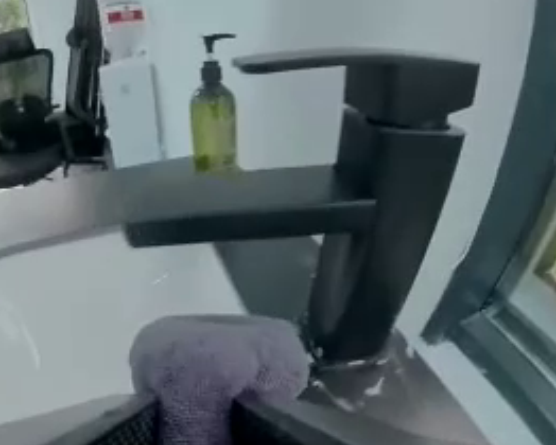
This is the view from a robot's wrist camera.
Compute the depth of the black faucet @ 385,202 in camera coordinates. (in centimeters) 14
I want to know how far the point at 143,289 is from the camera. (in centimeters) 27
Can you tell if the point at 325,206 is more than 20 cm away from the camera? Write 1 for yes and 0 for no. 0
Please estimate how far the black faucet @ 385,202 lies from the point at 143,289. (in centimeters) 23
